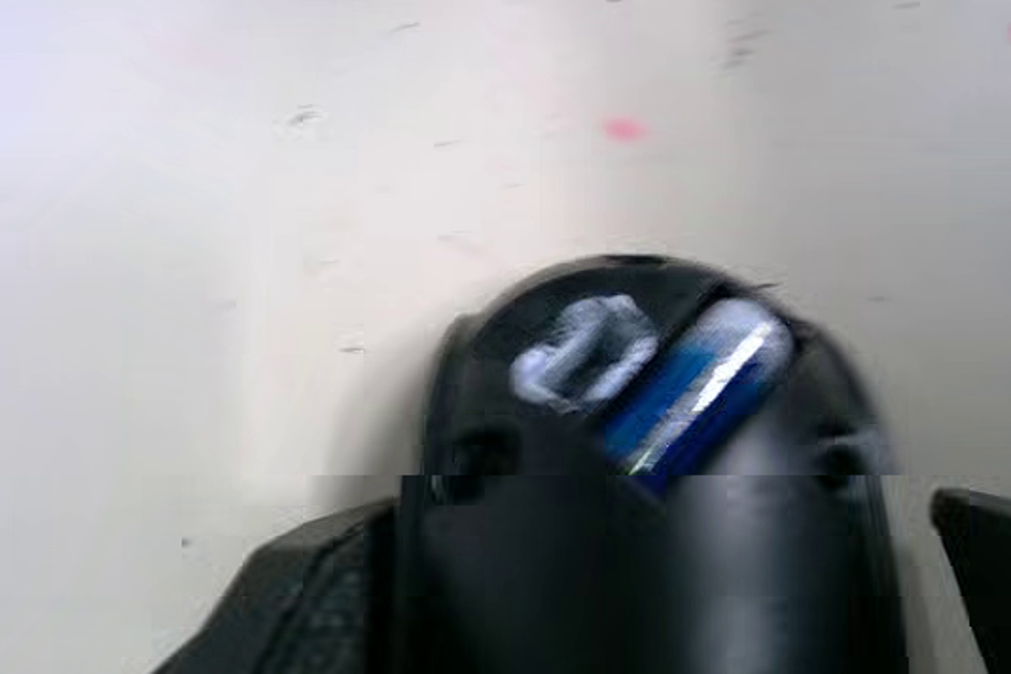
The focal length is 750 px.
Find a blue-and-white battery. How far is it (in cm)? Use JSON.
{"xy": [716, 373], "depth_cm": 9.1}
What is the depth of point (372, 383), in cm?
11.2
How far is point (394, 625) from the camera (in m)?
0.081
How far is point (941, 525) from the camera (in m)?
0.100
